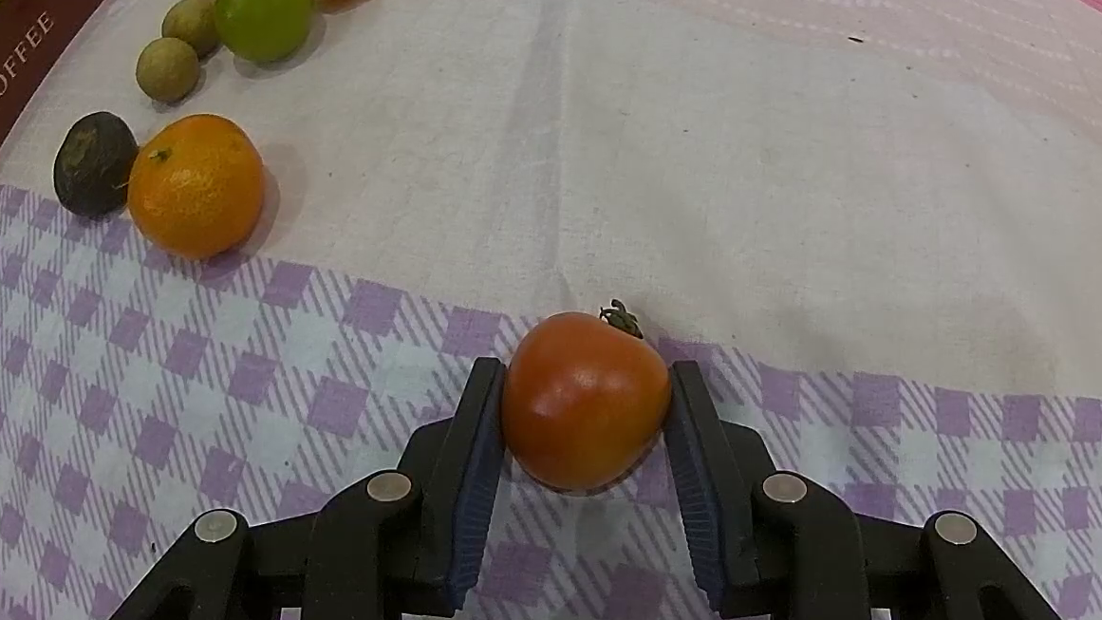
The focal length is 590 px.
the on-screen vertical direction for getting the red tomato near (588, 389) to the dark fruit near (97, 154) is up
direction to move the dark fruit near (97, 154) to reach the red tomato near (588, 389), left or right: right
